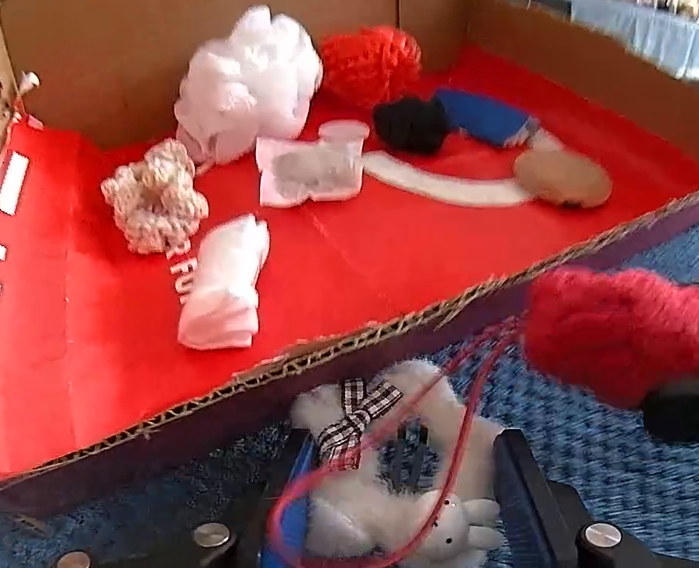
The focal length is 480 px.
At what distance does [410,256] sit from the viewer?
19.6 centimetres

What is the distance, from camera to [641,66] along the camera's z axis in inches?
9.08

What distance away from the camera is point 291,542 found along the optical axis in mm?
85

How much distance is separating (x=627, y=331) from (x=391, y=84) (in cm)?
24.4

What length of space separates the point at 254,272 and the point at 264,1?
0.222m

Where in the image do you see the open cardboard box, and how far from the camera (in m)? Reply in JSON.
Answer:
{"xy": [160, 431], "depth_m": 0.104}

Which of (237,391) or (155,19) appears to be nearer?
(237,391)

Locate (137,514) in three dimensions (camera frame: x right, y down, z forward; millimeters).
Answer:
(-66, 67, 122)

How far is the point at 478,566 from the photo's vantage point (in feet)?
0.326

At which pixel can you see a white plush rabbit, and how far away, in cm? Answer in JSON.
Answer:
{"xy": [409, 493], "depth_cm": 10.5}

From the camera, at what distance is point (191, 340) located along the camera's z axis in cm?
16.0

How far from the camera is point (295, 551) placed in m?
0.086

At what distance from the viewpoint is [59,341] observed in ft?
0.492

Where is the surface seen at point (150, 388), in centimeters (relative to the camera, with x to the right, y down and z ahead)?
(-6.8, 3.4, 15.1)

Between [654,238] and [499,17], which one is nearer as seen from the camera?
[654,238]

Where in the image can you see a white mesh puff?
(250,81)

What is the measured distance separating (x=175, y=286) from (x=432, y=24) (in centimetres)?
29.7

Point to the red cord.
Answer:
(471, 416)

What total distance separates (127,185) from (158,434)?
0.471ft

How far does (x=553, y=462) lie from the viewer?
0.432ft

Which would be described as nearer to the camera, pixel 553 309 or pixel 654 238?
pixel 553 309
